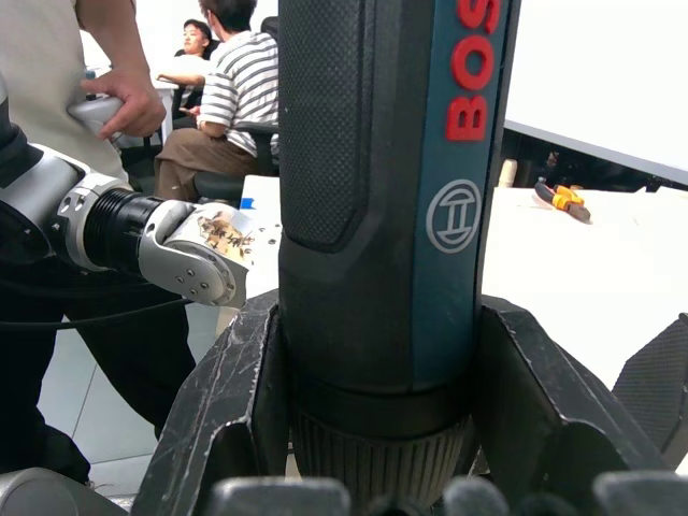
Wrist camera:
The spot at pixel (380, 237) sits 6.2 centimeters from the camera.
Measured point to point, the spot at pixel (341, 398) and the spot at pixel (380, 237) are 3.1 centimeters apart.
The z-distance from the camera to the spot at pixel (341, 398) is 7.4 centimeters.
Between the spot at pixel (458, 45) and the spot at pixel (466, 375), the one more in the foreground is the spot at pixel (458, 45).
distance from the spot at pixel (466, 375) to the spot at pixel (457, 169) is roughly 4.0 centimeters
